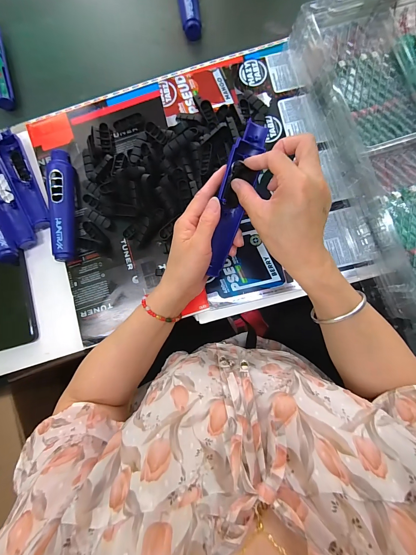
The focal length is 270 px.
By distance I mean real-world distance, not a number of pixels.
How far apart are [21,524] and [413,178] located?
1.781ft

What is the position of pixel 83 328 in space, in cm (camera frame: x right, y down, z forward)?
(-18.5, 7.6, 39.8)

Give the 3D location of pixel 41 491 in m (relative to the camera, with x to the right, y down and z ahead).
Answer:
(-0.140, 0.179, 0.224)

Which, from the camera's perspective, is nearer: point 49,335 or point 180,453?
point 180,453

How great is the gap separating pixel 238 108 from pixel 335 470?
0.450m

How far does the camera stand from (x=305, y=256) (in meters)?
0.262

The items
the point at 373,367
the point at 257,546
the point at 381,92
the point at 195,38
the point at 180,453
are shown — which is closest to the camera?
the point at 257,546

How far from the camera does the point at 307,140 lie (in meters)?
0.259

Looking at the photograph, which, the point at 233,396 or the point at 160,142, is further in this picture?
the point at 160,142

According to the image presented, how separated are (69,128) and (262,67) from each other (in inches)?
12.74

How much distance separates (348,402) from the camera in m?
0.244

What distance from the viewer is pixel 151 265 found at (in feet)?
1.319

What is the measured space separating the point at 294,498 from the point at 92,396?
0.796 ft

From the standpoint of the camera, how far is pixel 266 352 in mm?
378

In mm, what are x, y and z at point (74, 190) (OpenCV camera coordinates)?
(-214, -140, 431)

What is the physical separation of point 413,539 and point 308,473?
61 millimetres

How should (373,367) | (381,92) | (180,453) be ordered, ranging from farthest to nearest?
(381,92), (373,367), (180,453)

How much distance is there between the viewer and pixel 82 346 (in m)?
0.395

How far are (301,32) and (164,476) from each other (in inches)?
21.11

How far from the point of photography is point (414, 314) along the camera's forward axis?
0.315m

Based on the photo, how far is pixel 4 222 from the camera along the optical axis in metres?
0.410

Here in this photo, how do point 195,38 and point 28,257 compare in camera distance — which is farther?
point 195,38

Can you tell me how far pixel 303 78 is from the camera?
1.278 feet
